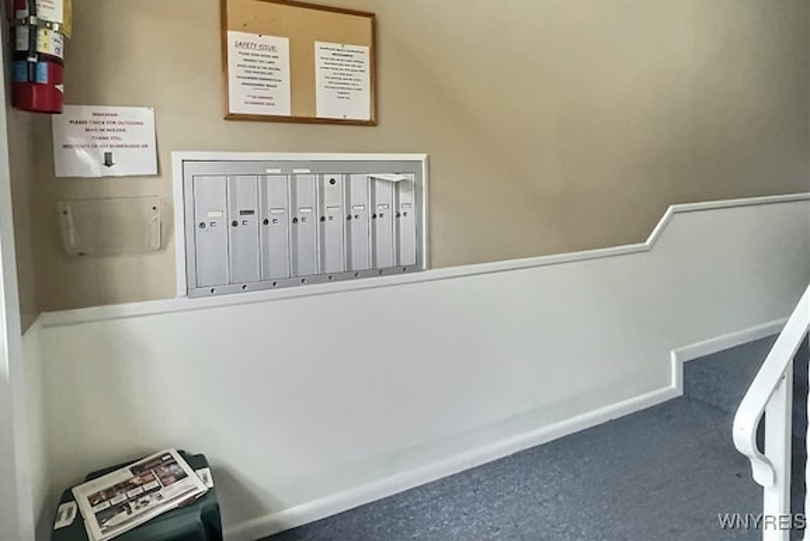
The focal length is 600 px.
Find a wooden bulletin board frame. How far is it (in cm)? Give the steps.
Position in the image: (296, 61)
Edge pixels: (221, 40), (375, 85)
Apparent size = √((375 - 221)² + (85 - 40)²) = 160 px
Real size ≈ 55.8 cm
Distance = focal length × real size / apparent size = 600 × 55.8 / 160 = 209.2 cm
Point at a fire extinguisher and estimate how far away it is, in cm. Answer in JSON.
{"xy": [38, 41], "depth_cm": 157.0}
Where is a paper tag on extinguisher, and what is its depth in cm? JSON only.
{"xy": [68, 13], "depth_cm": 165.0}
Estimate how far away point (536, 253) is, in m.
2.602
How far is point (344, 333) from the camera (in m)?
2.182
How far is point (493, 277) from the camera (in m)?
2.486
